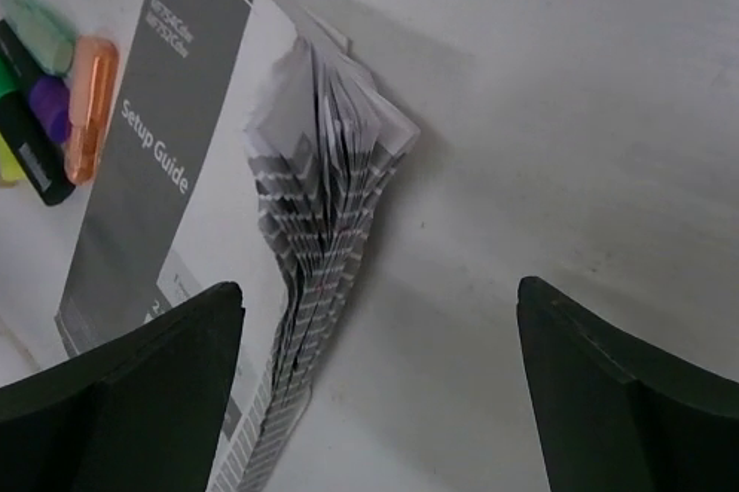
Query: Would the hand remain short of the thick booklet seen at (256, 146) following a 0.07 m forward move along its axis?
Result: no
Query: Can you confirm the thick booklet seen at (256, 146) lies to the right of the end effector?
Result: no
